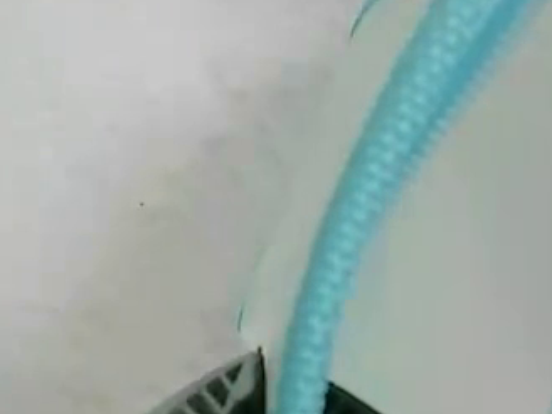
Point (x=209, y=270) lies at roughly 12.6 in from the camera.
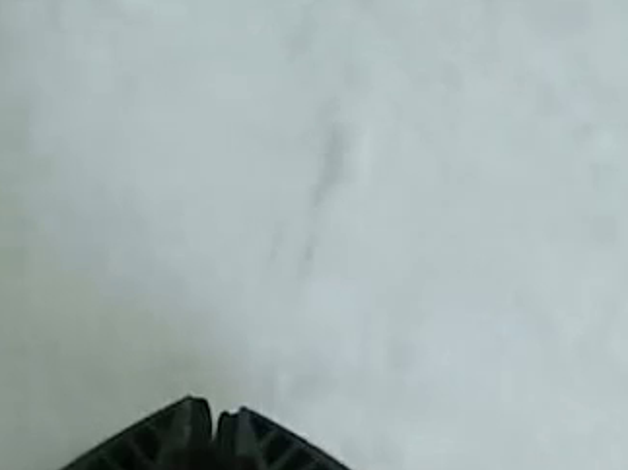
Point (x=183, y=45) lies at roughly 6.5 in from the camera.
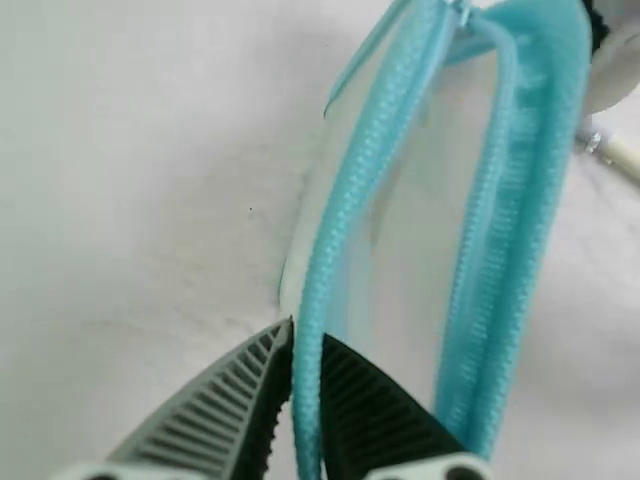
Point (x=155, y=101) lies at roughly 12.7 in from the camera.
